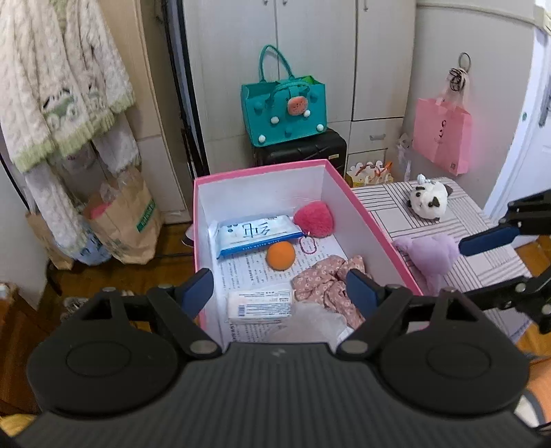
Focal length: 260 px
the surface at 358,56 depth (from camera) (centimetres):
93.9
nearer the camera, the surface at 476,247 or the surface at 248,48:
surface at 476,247
the surface at 120,264 range from camera (centimetres):
117.4
distance camera to the surface at 116,97 (centimetres):
72.9
